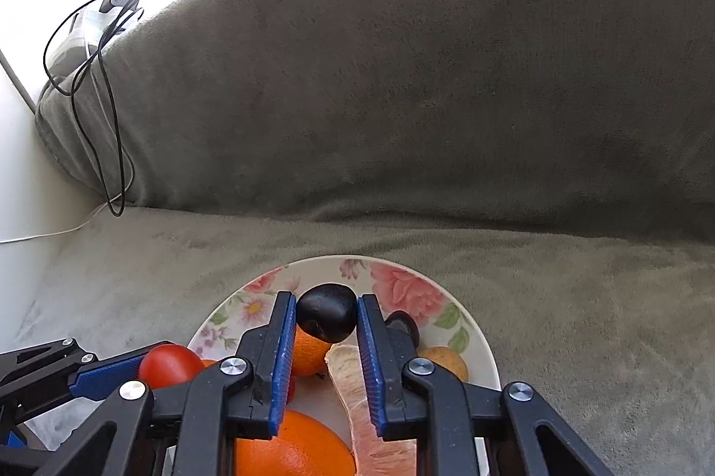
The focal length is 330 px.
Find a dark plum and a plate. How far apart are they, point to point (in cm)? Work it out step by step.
Dark plum: pixel (325, 312), depth ≈ 11.8 cm
Plate: pixel (473, 336), depth ≈ 13.9 cm
Difference in the image plane ≈ 7.4 cm
Depth difference = 13.9 - 11.8 = 2.1 cm
Straight-line distance = √(difference in the image plane² + depth difference²) = √(7.4² + 2.1²) = 7.7 cm
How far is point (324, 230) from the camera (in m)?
0.256
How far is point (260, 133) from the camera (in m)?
0.242
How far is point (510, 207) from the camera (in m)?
0.201
